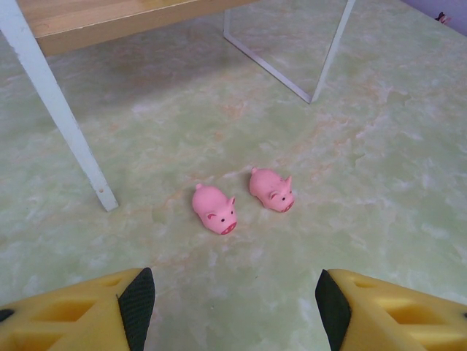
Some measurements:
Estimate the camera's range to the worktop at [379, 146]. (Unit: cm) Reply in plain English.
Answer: About 34.8 centimetres.
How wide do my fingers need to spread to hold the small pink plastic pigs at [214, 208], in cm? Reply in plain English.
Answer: 4.5 centimetres
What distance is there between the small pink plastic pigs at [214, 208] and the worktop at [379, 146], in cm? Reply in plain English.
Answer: 22.8 centimetres or so.
